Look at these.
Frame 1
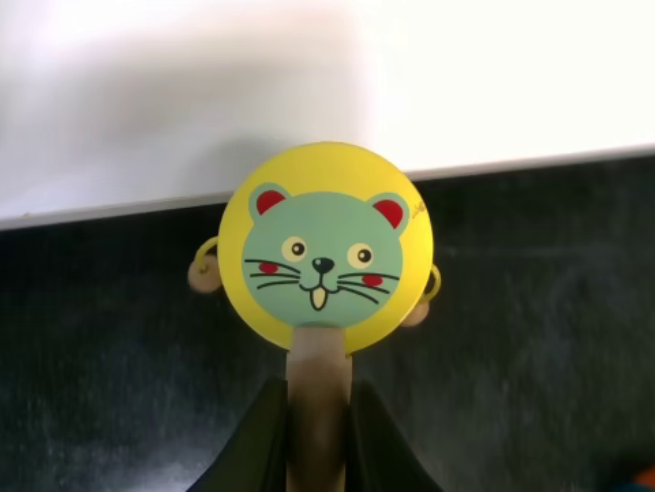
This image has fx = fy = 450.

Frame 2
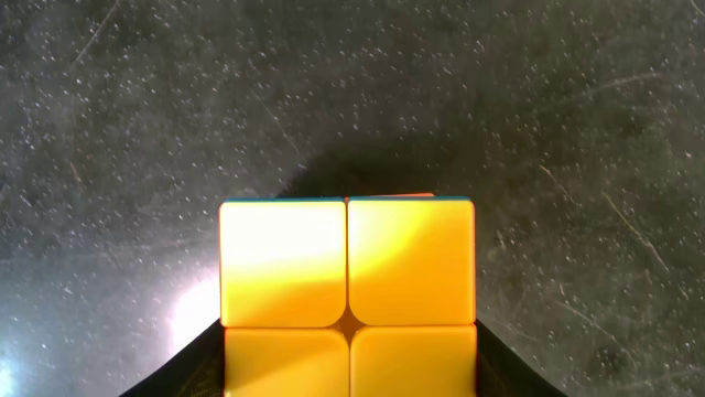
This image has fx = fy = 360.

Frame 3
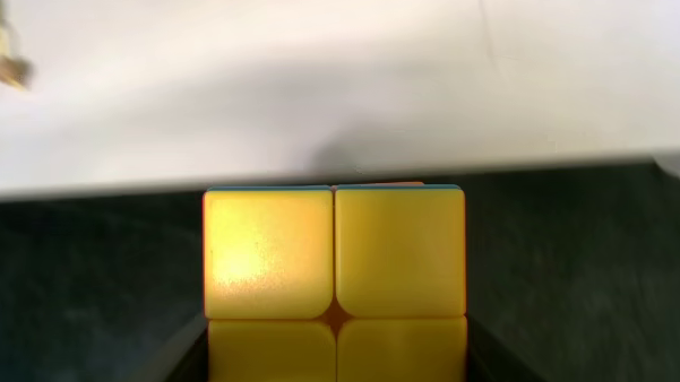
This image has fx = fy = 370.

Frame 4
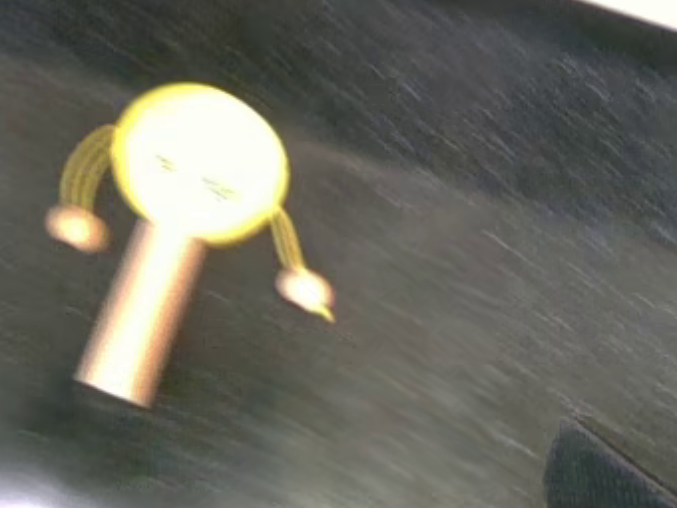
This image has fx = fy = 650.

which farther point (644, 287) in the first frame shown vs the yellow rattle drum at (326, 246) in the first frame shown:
Point (644, 287) in the first frame shown.
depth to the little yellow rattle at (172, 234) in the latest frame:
19.7 centimeters.
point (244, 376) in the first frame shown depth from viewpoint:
24.0 centimeters.
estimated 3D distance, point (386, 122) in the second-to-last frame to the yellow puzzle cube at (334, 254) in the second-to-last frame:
12.9 centimeters.
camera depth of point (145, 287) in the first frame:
23.8 centimeters.
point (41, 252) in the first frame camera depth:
23.0 centimeters.
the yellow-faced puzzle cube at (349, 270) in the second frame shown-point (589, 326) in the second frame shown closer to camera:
The yellow-faced puzzle cube at (349, 270) in the second frame shown.
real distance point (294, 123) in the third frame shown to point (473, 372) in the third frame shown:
14.1 centimeters.
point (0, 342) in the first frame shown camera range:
21.8 centimeters.
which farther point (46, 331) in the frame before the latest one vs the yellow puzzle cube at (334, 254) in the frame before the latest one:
Point (46, 331) in the frame before the latest one.
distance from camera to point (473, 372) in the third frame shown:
6.8 centimeters.
